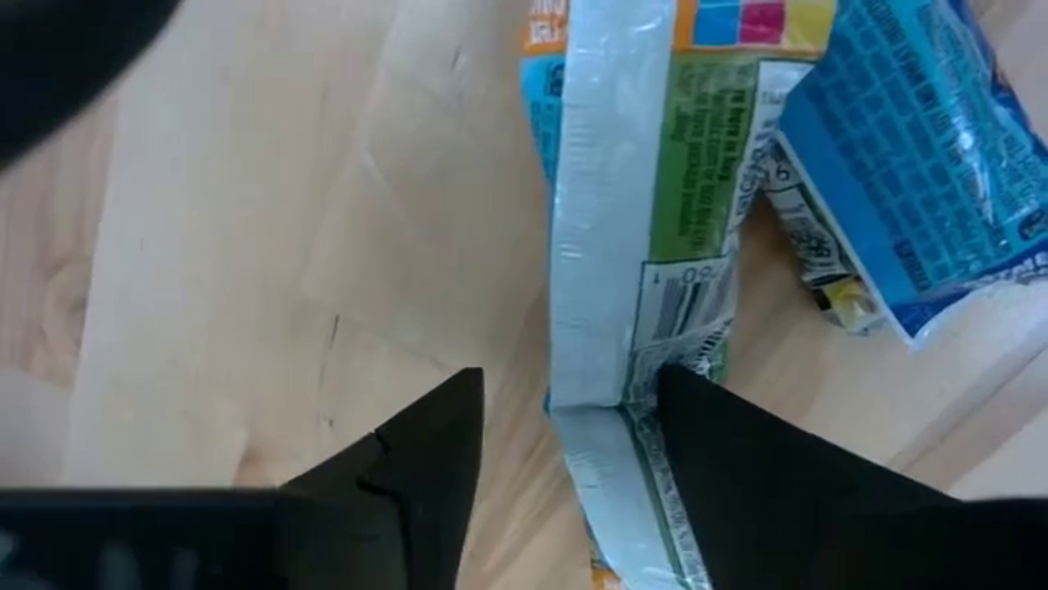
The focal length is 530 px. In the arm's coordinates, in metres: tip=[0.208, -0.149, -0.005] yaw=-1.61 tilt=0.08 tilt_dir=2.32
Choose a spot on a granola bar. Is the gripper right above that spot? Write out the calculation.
Granola bar: pixel (614, 246)
Where the gripper would land: (577, 393)
Gap right in the image ≈ 0.004 m
Gap up in the image ≈ 0.037 m
Image right, in the arm's axes = (cos(yaw), sin(yaw)) = (cos(-1.61), sin(-1.61)) = (-0.039, -0.999)
Image up, in the arm's axes = (-sin(yaw), cos(yaw)) = (0.999, -0.039)
Move = gap right * image right + gap up * image up = 0.004 * (-0.039, -0.999) + 0.037 * (0.999, -0.039) = (0.037, -0.005) m
Target = tip + move = (0.208, -0.149) + (0.037, -0.005) = (0.245, -0.154) m
Distance to move = sqrt(0.037^2 + (-0.005)^2) = 0.037 m
Lined up (within 0.02 m)? 0.037 >= 0.02, so no
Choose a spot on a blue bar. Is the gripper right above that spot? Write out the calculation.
Blue bar: pixel (917, 131)
Where the gripper would land: (577, 393)
Gap right in the image ≈ 0.047 m
Gap up in the image ≈ 0.053 m
Image right, in the arm's axes = (cos(yaw), sin(yaw)) = (cos(-1.61), sin(-1.61)) = (-0.039, -0.999)
Image up, in the arm's axes = (-sin(yaw), cos(yaw)) = (0.999, -0.039)
Move = gap right * image right + gap up * image up = 0.047 * (-0.039, -0.999) + 0.053 * (0.999, -0.039) = (0.051, -0.049) m
Target = tip + move = (0.208, -0.149) + (0.051, -0.049) = (0.259, -0.198) m
Distance to move = sqrt(0.051^2 + (-0.049)^2) = 0.071 m
Lined up (within 0.02 m)? 0.071 >= 0.02, so no
